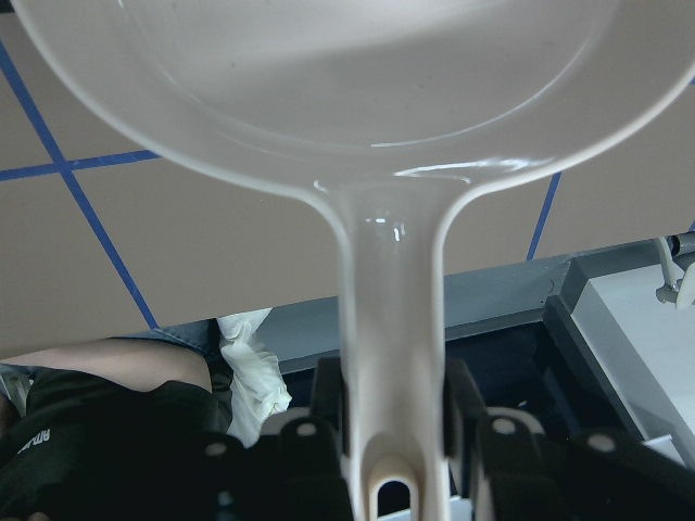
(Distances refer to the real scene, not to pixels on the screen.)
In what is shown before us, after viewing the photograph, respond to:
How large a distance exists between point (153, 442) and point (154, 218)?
0.519 metres

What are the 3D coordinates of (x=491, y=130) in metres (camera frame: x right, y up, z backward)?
(0.052, 0.050, -0.197)

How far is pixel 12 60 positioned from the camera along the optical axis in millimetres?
355

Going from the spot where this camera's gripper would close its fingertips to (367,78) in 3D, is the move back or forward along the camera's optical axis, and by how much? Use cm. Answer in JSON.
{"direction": "forward", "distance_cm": 4.0}

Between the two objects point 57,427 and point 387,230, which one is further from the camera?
point 57,427

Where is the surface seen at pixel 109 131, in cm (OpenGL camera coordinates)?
(-19.9, 10.3, -40.9)

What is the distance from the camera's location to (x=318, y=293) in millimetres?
615

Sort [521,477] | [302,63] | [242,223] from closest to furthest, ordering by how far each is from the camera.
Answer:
[521,477], [302,63], [242,223]

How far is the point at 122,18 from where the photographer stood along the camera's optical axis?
0.177m

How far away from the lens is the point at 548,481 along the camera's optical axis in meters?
0.084

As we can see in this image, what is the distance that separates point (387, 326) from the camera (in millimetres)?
146

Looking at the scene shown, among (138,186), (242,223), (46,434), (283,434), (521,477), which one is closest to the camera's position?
(521,477)

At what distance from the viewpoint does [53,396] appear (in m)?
0.861

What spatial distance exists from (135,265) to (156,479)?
1.536 ft

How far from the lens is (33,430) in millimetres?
804

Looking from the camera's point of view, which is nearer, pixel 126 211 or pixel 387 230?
pixel 387 230

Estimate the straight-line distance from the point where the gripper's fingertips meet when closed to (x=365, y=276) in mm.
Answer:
37

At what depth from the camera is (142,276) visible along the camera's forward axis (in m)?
0.532

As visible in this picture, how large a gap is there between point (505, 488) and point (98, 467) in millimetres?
866

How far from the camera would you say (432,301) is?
14.7 centimetres

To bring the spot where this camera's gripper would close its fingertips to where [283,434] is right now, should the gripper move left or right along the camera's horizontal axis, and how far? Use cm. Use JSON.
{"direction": "left", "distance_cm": 2.7}

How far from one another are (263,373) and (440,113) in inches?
37.71

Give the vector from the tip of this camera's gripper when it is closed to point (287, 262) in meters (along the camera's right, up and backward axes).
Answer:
(-0.088, 0.035, -0.403)

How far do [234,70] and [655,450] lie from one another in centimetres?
17.9

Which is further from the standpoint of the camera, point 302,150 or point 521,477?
point 302,150

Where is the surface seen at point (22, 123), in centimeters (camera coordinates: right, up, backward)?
(-25.7, 10.5, -38.9)
